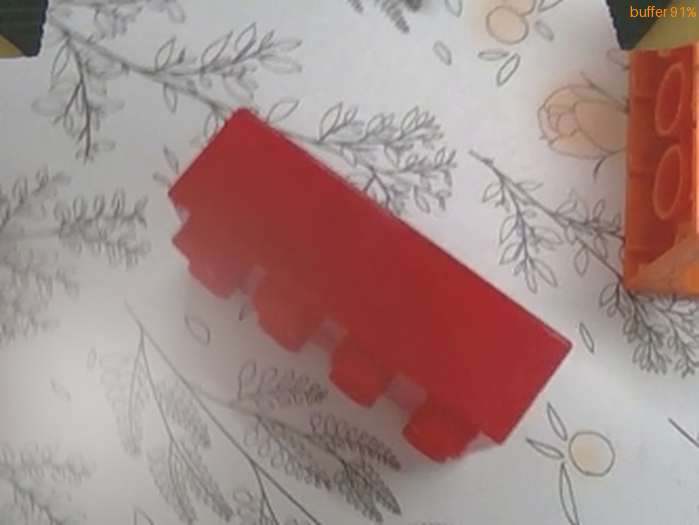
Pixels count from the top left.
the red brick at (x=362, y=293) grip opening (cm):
2
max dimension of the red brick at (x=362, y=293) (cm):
6
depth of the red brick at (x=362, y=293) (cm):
12
